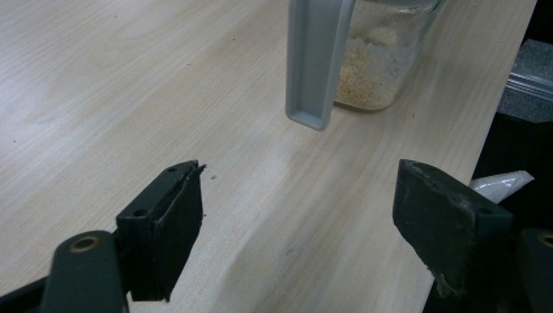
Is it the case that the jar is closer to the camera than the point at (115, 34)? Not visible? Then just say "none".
Yes
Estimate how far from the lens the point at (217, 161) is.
16.1 cm
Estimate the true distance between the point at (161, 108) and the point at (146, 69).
4.2 cm
